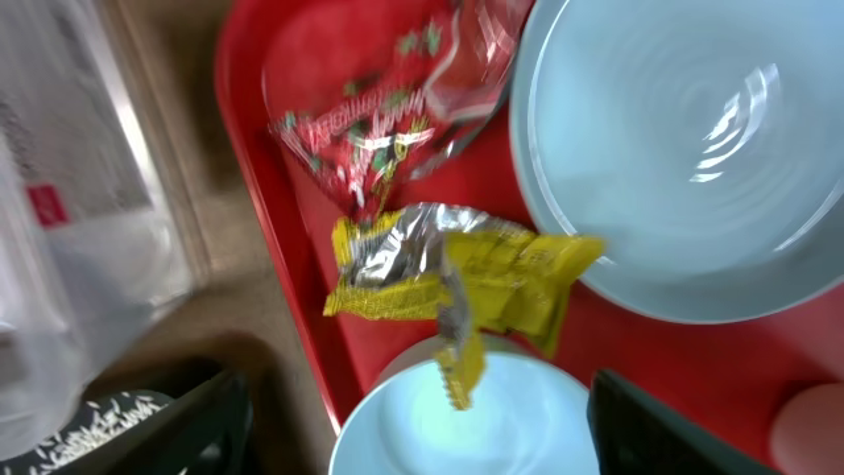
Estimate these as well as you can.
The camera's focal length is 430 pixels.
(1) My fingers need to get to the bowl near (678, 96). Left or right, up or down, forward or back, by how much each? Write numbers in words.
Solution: Right by eleven centimetres, up by five centimetres and forward by twelve centimetres.
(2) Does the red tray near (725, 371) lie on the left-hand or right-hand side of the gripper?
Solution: Right.
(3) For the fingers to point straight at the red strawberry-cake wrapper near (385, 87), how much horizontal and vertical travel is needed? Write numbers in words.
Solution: Left by one centimetre and up by five centimetres.
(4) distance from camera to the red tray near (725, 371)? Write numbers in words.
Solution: Twenty-two centimetres.
